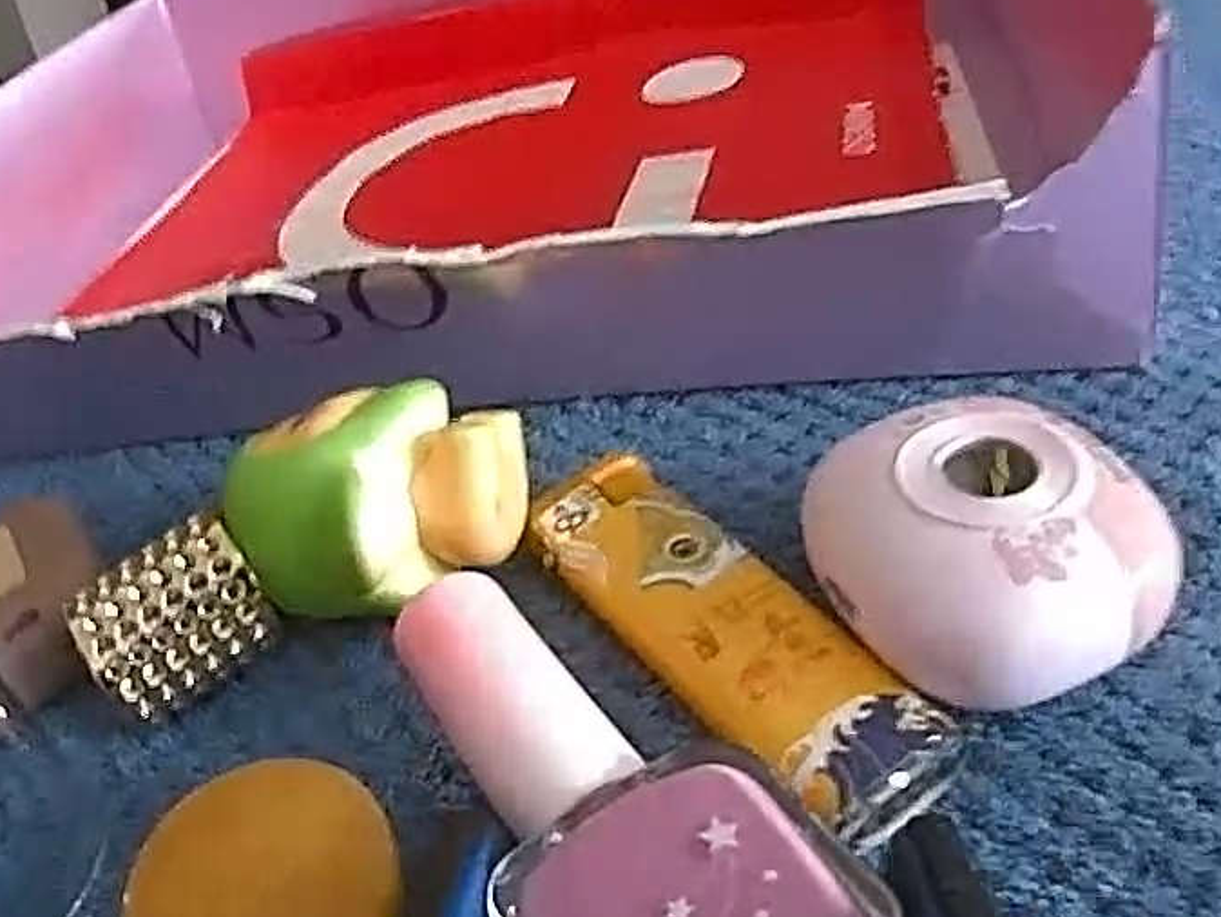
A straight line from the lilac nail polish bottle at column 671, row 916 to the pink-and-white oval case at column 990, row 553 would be 2.4 inches long.
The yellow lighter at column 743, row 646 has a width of 0.9 inches.
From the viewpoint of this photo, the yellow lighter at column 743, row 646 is 5.9 inches away.
